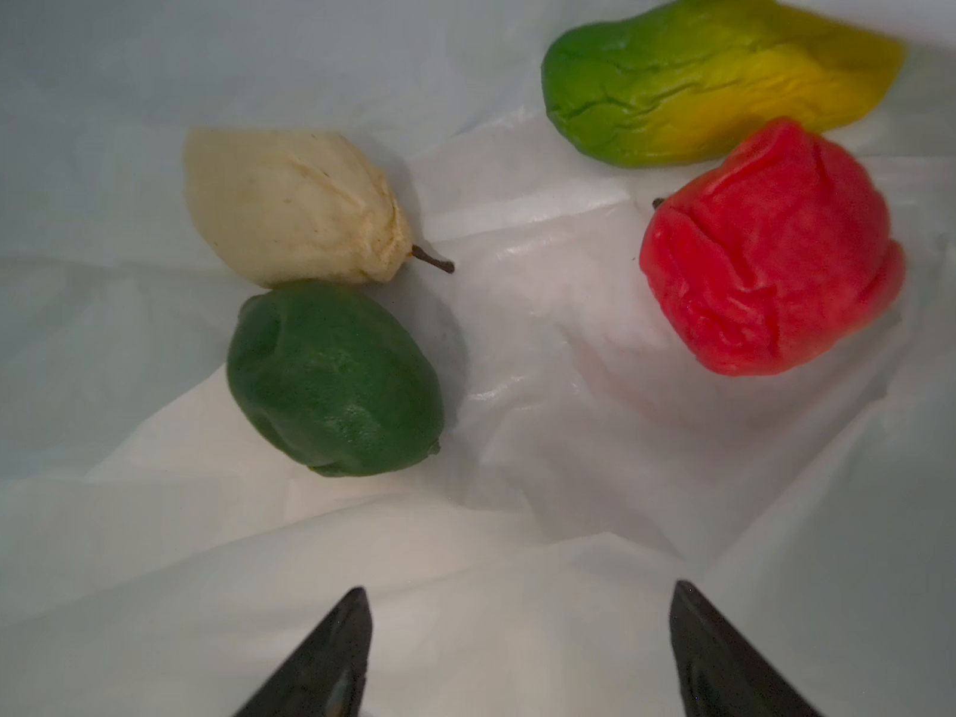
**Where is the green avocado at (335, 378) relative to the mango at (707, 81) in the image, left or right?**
left

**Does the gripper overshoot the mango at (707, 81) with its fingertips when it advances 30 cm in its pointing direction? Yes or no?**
yes

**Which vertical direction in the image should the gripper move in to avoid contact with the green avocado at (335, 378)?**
down

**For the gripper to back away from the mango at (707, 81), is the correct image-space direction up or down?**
down

